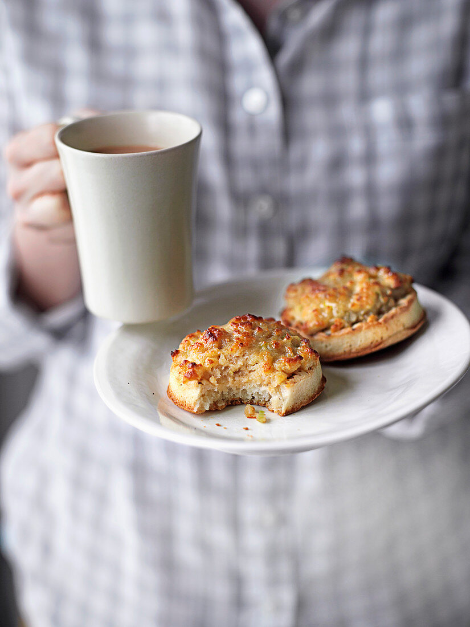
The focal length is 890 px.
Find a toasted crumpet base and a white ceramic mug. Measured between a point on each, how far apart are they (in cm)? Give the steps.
Toasted crumpet base: pixel (276, 403), depth ≈ 49.0 cm
White ceramic mug: pixel (132, 211), depth ≈ 49.5 cm
Difference in the image plane ≈ 13.4 cm
Depth difference = 49.5 − 49.0 = 0.5 cm
Distance = √(difference in the image plane² + depth difference²) = √(13.4² + 0.5²) = 13.4 cm
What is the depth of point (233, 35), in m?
0.716
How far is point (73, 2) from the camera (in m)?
0.741
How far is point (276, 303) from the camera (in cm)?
58.9
